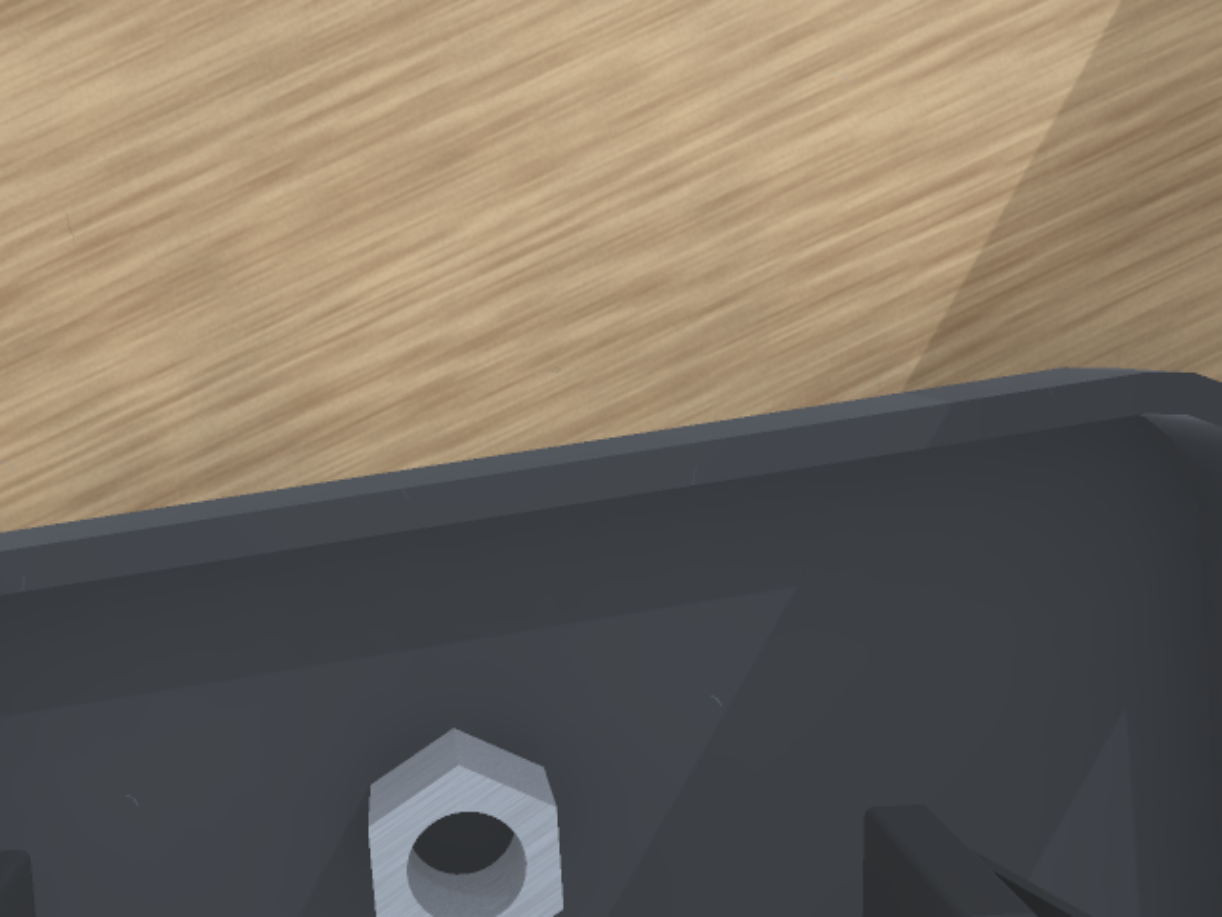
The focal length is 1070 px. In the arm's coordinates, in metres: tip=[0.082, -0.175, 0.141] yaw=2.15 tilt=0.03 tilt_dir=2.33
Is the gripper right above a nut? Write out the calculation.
Nut: at (464, 786)
Going straight down, the gripper lands at: (433, 660)
Offset right in the image ≈ 0.004 m
Offset up in the image ≈ -0.017 m
Image right, in the arm's axes = (cos(yaw), sin(yaw)) = (cos(2.15), sin(2.15)) = (-0.547, 0.837)
Image up, in the arm's axes = (-sin(yaw), cos(yaw)) = (-0.837, -0.547)
Move = offset right × image right + offset up × image up = 0.004 × (-0.547, 0.837) + (-0.017) × (-0.837, -0.547) = (0.012, 0.013) m
New position = tip + move = (0.082, -0.175) + (0.012, 0.013) = (0.094, -0.162) m
Distance to move = √(0.012² + 0.013²) = 0.018 m
Lined up (within 0.02 m)? 0.018 < 0.02, so yes
